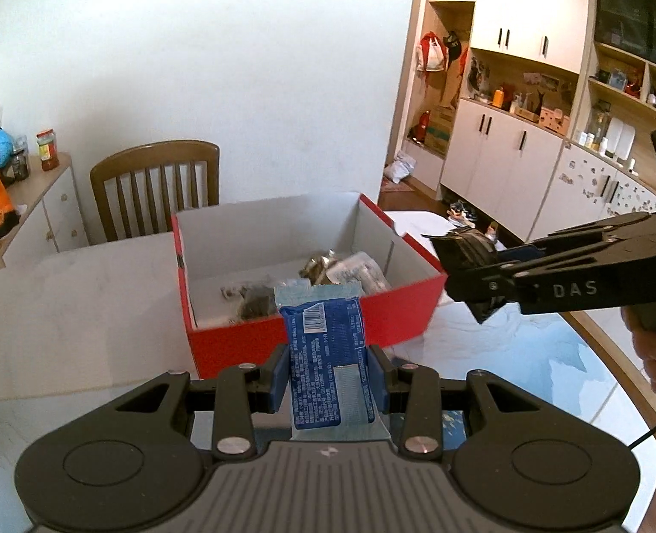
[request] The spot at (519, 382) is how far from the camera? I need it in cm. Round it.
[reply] Looks like 35 centimetres.
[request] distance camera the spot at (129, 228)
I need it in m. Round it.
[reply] The spot at (129, 228) sits about 0.97 metres away.
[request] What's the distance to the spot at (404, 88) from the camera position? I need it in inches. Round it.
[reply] Around 106 inches.
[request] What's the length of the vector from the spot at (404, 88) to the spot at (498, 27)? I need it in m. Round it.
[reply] It comes to 1.19 metres.
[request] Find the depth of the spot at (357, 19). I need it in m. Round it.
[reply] Depth: 0.94 metres.
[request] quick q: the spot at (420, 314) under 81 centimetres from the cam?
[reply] Yes.
